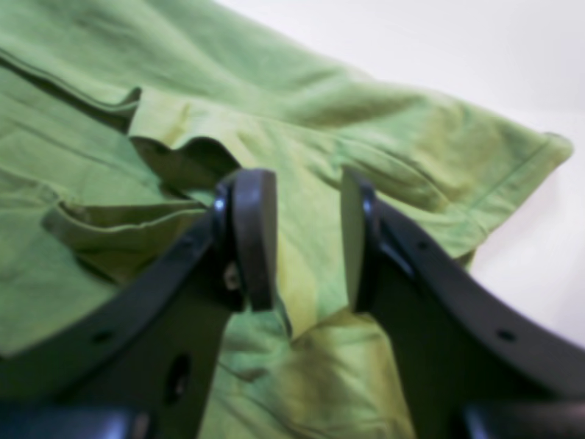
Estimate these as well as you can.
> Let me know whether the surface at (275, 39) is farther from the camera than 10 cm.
yes
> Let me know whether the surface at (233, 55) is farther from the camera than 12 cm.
yes
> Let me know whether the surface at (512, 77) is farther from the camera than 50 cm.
no
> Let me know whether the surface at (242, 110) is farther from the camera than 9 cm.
yes
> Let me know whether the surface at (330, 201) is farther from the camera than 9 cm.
yes
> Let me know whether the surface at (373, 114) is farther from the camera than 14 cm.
yes
